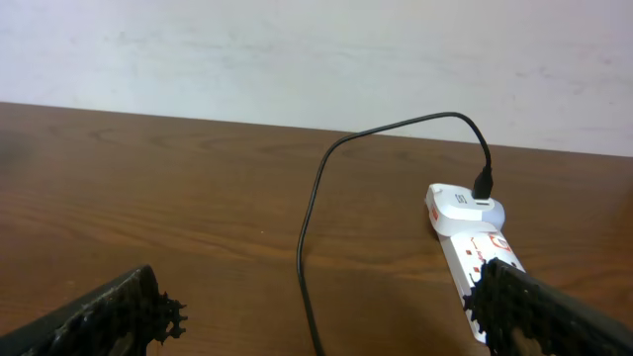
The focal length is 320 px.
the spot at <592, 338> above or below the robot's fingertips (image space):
below
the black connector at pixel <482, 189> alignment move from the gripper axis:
0.174 meters right, then 0.079 meters down
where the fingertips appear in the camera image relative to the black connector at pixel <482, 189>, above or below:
below
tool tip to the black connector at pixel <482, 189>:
0.297 meters
